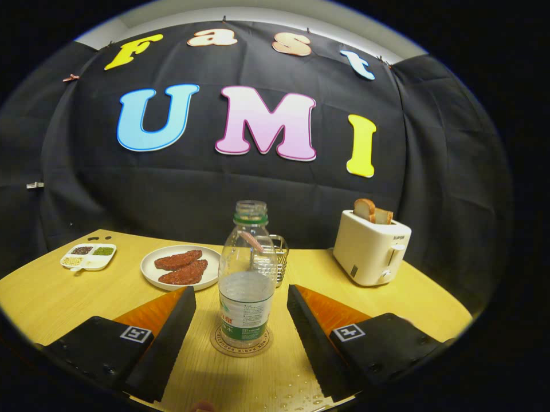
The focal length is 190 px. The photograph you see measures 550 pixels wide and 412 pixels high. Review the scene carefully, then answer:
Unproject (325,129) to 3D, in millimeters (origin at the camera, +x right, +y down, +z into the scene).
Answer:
(206, -342, 659)

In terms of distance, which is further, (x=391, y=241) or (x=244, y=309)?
(x=391, y=241)

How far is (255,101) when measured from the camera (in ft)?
1.869

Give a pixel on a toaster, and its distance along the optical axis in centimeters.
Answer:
(370, 246), 36.2 centimeters

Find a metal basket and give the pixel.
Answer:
[278,259]

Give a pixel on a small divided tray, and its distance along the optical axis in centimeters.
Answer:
(89, 256), 28.4 centimeters

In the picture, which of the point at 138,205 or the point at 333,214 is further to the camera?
the point at 333,214

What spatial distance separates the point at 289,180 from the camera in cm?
64.3

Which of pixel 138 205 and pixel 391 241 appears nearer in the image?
pixel 391 241

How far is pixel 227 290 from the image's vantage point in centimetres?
15.3

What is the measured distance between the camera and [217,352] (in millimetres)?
161

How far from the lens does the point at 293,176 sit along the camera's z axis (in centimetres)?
64.5

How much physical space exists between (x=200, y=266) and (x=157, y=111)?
0.610 m

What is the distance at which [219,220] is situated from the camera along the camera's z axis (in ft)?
1.980

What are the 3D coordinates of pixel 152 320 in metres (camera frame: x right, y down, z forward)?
(-0.068, 0.077, 0.071)

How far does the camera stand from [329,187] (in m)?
0.691

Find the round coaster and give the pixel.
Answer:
(240, 348)

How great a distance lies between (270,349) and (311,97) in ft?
2.845

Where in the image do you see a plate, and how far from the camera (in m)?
[181,268], 0.386 m

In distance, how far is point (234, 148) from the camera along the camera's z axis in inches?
22.70

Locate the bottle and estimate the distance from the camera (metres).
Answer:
(247, 280), 0.150 metres

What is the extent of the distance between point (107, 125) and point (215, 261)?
706mm

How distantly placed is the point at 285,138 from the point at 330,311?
623 mm
